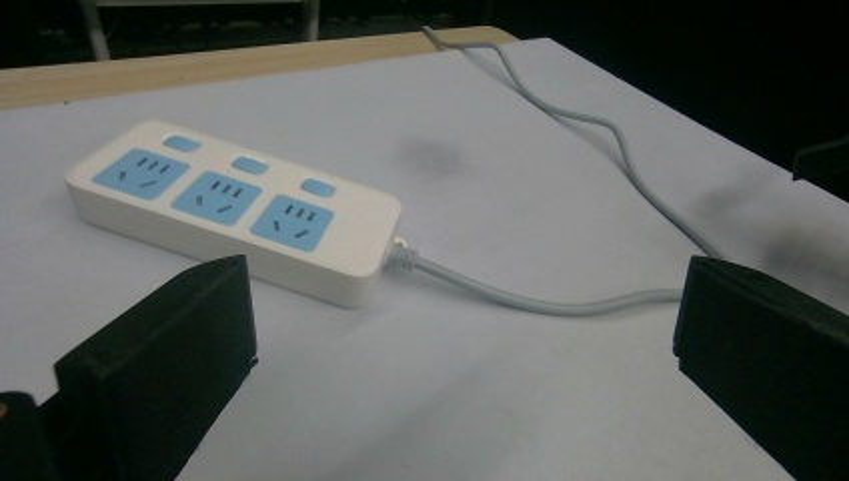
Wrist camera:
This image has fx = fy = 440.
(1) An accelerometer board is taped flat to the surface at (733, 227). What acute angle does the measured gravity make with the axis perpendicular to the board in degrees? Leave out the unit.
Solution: 0
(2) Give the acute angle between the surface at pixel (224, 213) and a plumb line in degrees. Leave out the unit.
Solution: 89
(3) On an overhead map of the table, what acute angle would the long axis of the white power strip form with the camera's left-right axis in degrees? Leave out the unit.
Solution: 12
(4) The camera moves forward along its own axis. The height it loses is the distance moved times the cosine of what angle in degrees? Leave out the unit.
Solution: 46
